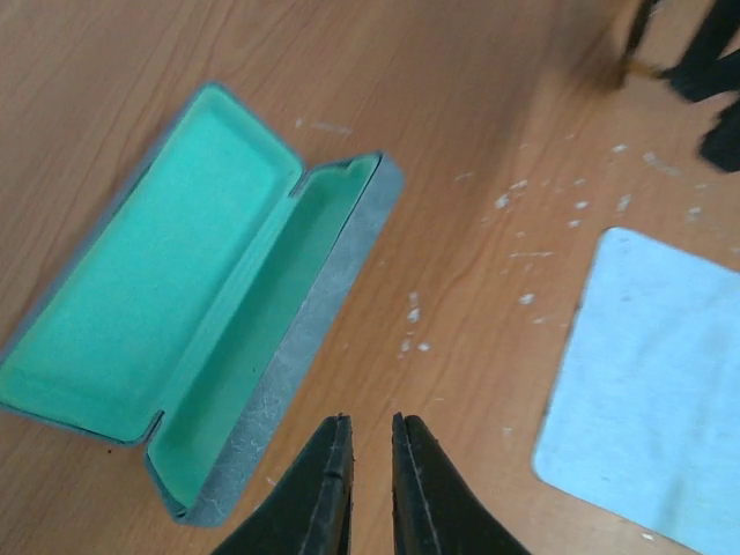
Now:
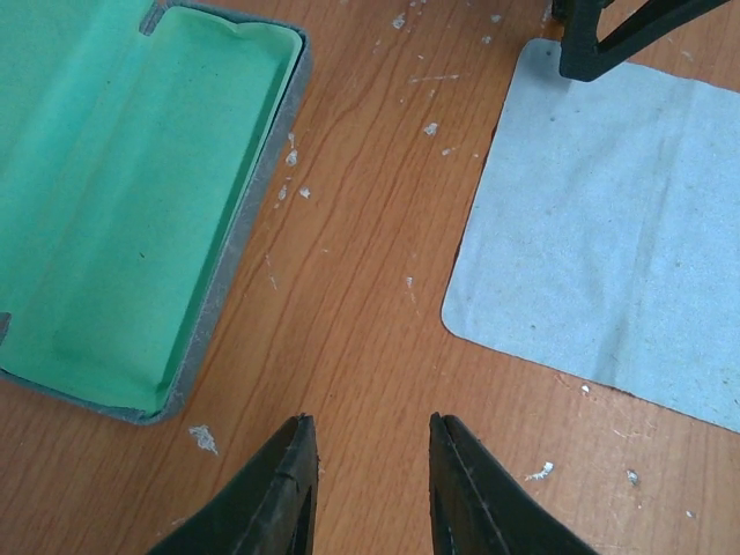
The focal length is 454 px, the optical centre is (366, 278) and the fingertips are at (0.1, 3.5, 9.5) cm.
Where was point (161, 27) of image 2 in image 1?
[303, 190]
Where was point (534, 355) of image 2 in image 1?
[607, 504]
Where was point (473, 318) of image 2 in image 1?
[558, 467]
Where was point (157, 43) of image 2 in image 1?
[297, 202]
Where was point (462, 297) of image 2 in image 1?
[550, 449]
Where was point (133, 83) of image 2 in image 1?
[272, 238]
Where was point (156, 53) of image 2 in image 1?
[294, 210]
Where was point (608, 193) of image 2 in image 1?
[670, 368]
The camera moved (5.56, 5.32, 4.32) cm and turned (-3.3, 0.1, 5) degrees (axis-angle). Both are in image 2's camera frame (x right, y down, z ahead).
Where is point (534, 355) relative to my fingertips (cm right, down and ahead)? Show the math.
In image 1: (607, 504)
Lens distortion: small
Corrected for the turn = (607, 504) rotated by (3.3, -0.1, -5) degrees = (617, 451)
Disparity in y = 451 - 355 = 96 px
Pixels from centre = 451 - 278 = 173 px
Depth = (focal length * move down - pixels from centre * move ahead) / disparity = (454 * 5.32 - 173 * 4.32) / 96 = (2415.28 - 747.36) / 96 = 1667.92 / 96 = 17.4 cm
Right of the camera = (x - centre x) * depth / focal length = (534 - 366) * 17.4 / 454 = 6.4 cm
Down from the camera = (y - centre y) * depth / focal length = (355 - 278) * 17.4 / 454 = 3.0 cm
Offset = (right, down, depth) - fingertips = (6.4, 3.0, 17.4) - (0.1, 3.5, 9.5) = (6.3, -0.5, 7.9) cm
If I closed now, would that point be between the fingertips? no
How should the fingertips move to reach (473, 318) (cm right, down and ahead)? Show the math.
In image 1: (558, 467)
Lens distortion: small
Corrected for the turn = (558, 467) rotated by (3.3, -0.1, -5) degrees = (567, 420)
Disparity in y = 420 - 318 = 102 px
Pixels from centre = 420 - 278 = 142 px
Depth = (focal length * move down - pixels from centre * move ahead) / disparity = (454 * 5.32 - 142 * 4.32) / 102 = (2415.28 - 613.44) / 102 = 1801.84 / 102 = 17.7 cm
Right of the camera = (x - centre x) * depth / focal length = (473 - 366) * 17.7 / 454 = 4.2 cm
Down from the camera = (y - centre y) * depth / focal length = (318 - 278) * 17.7 / 454 = 1.6 cm
Offset = (right, down, depth) - fingertips = (4.2, 1.6, 17.7) - (0.1, 3.5, 9.5) = (4.1, -1.9, 8.2) cm
If I closed now, would that point be between the fingertips? no
